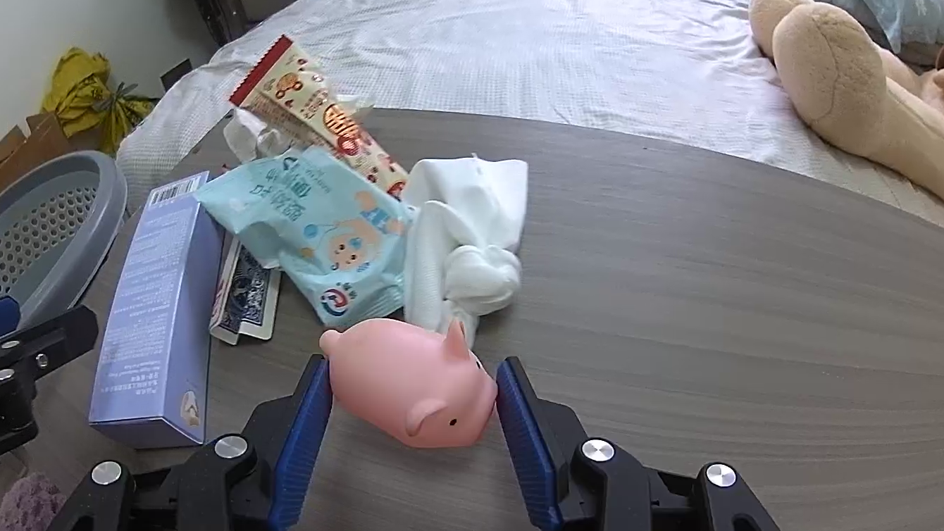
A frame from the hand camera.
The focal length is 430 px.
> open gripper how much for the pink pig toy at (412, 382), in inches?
I'd estimate 1.7 inches.
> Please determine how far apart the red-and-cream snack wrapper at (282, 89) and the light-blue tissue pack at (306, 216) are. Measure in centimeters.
I get 7.5 centimeters.
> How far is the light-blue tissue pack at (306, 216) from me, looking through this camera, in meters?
0.176 meters.
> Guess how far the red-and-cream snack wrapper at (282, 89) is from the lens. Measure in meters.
Somewhere near 0.200 meters.
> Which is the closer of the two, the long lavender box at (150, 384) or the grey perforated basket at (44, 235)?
The closer one is the long lavender box.
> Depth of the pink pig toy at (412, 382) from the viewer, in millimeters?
Approximately 105 millimeters.
